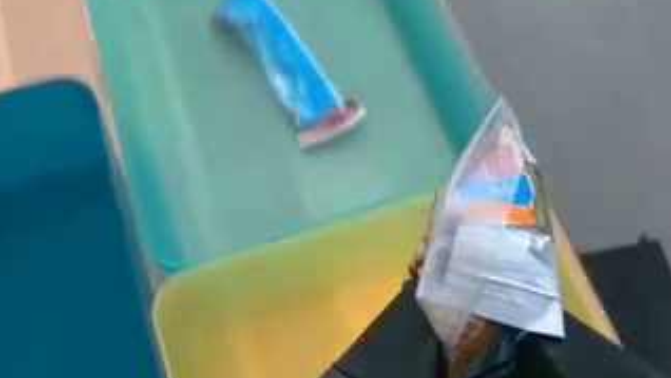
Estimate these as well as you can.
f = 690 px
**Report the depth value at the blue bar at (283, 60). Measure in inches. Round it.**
About 16in

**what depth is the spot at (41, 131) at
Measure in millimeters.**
About 380mm

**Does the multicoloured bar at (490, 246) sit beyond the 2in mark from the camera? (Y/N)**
Y

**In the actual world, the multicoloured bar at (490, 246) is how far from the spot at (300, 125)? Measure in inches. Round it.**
About 13in

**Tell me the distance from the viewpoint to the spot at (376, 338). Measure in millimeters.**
About 85mm

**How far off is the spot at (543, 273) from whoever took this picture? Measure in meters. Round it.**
About 0.09m

